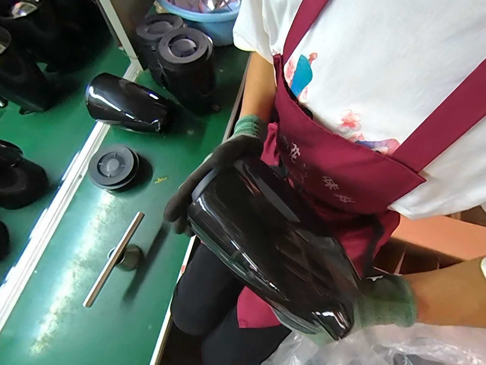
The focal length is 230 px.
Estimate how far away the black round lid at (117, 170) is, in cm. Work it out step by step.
Edge pixels: (87, 167), (140, 167)
Real size ~ 13.6 cm
Size in pixels = 140 - 87 = 53 px
Depth = focal length * real size / size in pixels = 230 * 13.6 / 53 = 59.0 cm
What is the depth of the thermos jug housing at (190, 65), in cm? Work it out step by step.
Edge pixels: (189, 27), (196, 114)
Real size ~ 23.4 cm
Size in pixels = sqrt((196 - 189)**2 + (114 - 27)**2) = 87 px
Depth = focal length * real size / size in pixels = 230 * 23.4 / 87 = 61.9 cm
